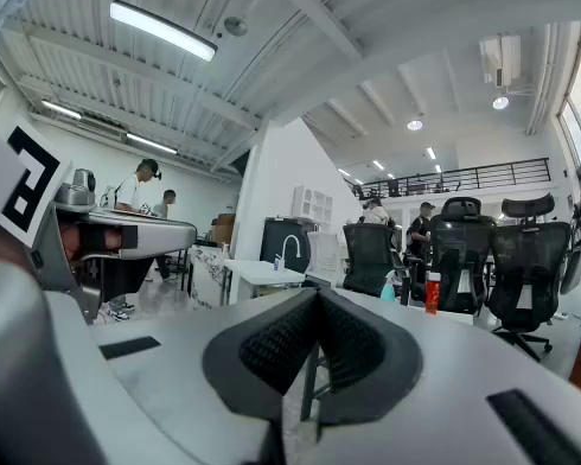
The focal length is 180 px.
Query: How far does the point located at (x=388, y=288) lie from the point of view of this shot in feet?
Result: 2.8
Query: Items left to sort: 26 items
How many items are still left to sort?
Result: There are 26 items left to sort.
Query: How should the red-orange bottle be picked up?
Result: Grip its sides gently, keeping it upright.
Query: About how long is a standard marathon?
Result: About 42 kilometres.
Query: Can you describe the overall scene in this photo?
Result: This is a bright, white-walled workspace with a high ceiling and an upper level behind a dark railing. Several people are standing around the room, and there are office chairs on the right. Dark gripper fingers fill the middle of the foreground.
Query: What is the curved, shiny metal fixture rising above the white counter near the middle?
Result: It is a faucet.
